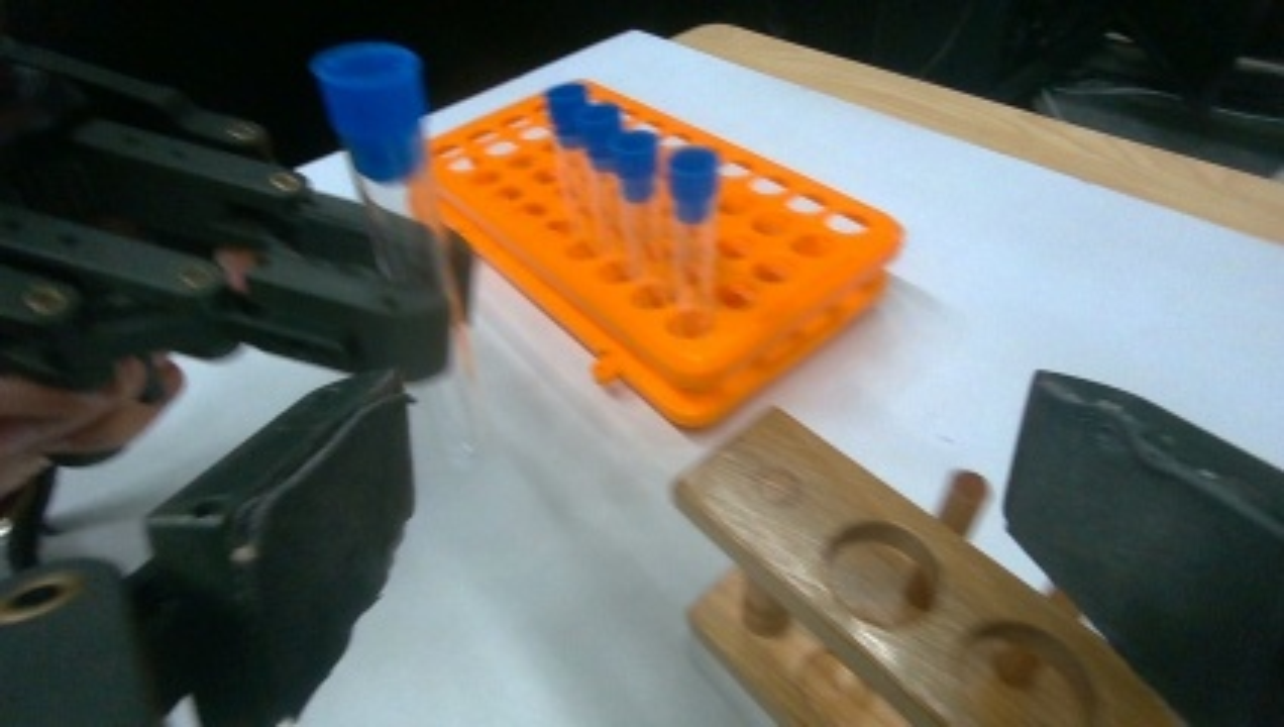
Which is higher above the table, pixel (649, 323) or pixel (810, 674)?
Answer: pixel (649, 323)
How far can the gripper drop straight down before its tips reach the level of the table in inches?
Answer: 5.1
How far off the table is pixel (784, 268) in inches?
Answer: 1.8
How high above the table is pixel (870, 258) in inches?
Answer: 1.8
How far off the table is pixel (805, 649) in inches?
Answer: 0.6
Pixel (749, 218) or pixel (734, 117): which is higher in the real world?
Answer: pixel (749, 218)
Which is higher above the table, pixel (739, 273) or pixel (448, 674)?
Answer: pixel (739, 273)
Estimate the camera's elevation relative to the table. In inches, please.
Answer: 8.4
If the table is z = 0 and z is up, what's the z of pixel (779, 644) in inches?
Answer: 0.6
